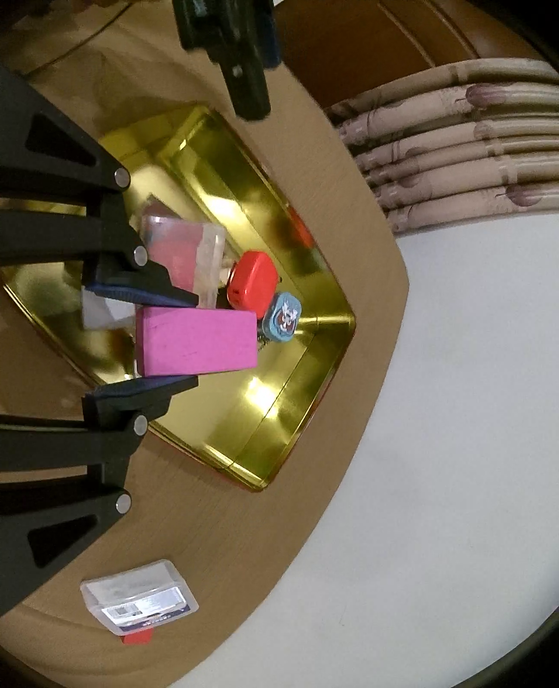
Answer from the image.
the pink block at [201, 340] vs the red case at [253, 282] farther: the red case
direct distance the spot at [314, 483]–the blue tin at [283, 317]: 21.8 cm
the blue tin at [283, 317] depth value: 21.9 cm
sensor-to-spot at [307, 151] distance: 29.6 cm
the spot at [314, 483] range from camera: 29.5 cm
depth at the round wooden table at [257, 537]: 23.3 cm
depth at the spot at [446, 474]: 23.4 cm
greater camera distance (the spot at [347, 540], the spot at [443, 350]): the spot at [443, 350]
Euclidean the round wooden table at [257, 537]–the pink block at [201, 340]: 24.9 cm
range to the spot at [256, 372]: 23.5 cm
